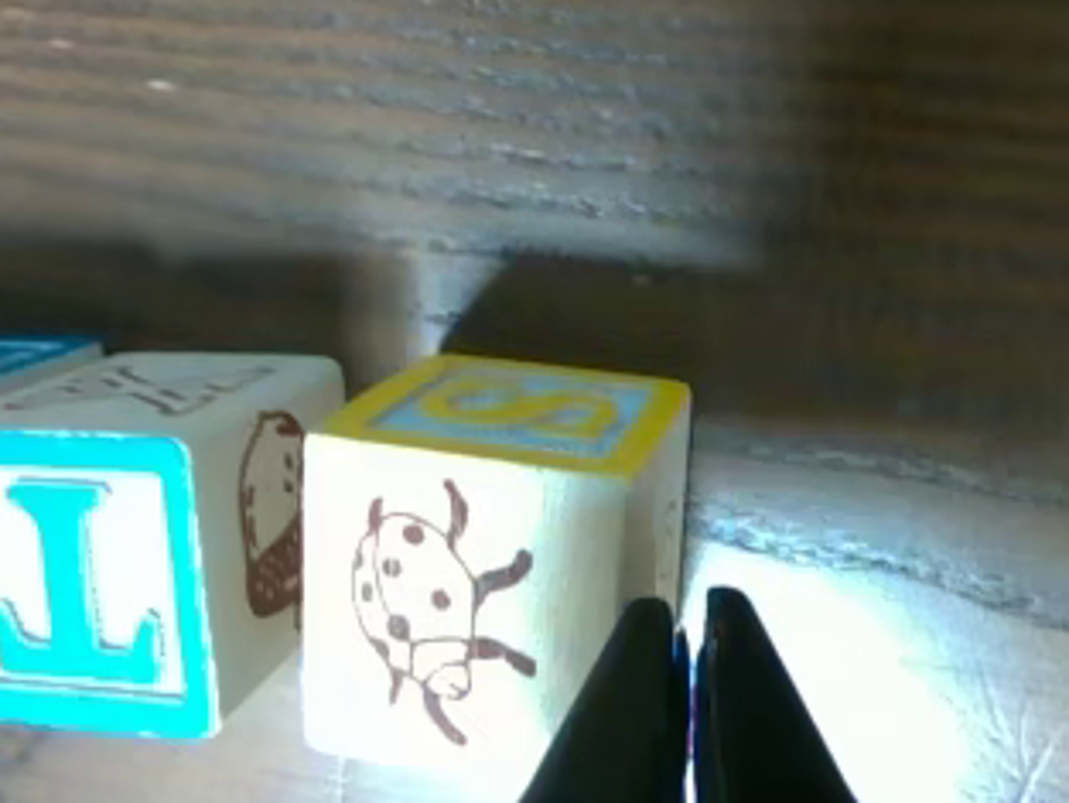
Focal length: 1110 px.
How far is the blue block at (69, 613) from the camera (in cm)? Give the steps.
True span ≈ 2.9 cm
Edges: (50, 437), (82, 729)
Span in the image = √((82 − 50)² + (729 − 437)²) = 294 px
Distance = focal length × true span ÷ span in the image = 1110 × 2.9 ÷ 294 = 10.9 cm
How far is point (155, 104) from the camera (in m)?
0.126
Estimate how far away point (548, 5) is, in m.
0.116
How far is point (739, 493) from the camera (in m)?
0.121
